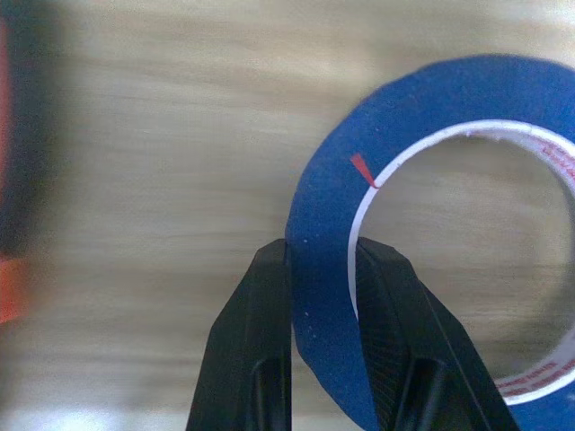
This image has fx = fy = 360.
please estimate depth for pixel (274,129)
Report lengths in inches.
4.2 in.
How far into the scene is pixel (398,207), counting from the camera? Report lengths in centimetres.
11.5 cm.
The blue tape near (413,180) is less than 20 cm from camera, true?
Yes.
